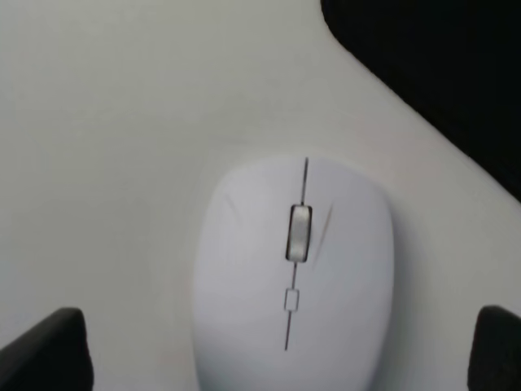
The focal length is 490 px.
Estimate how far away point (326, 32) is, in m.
0.157
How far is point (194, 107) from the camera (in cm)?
16.4
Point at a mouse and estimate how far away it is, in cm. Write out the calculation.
Pixel: (294, 270)
Edge pixels: (194, 273), (393, 273)
Size in the image = 393 − 194 = 199 px
Physical size ≈ 6.2 cm
Distance from the camera = focal length × physical size ÷ size in the image = 490 × 6.2 ÷ 199 = 15.3 cm
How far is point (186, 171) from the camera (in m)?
0.169
